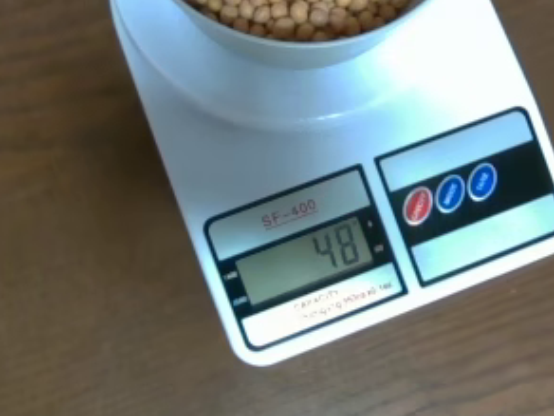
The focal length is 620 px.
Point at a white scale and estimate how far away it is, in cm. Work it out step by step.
Position in the image: (367, 181)
Edge pixels: (162, 153), (501, 30)
Apparent size = √((501 - 162)² + (153 - 30)²) = 361 px
Real size ≈ 15.1 cm
Distance from the camera = focal length × real size / apparent size = 620 × 15.1 / 361 = 25.9 cm
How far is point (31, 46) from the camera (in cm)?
26.8
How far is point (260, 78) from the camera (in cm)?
22.5
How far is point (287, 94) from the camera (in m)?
0.228
